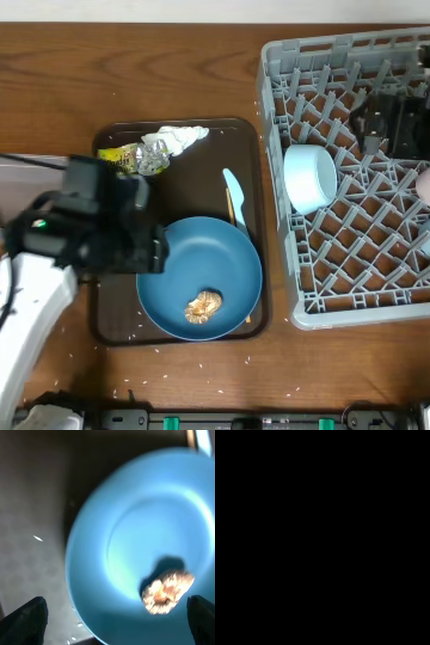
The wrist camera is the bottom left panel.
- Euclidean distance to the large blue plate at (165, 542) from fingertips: 0.15 m
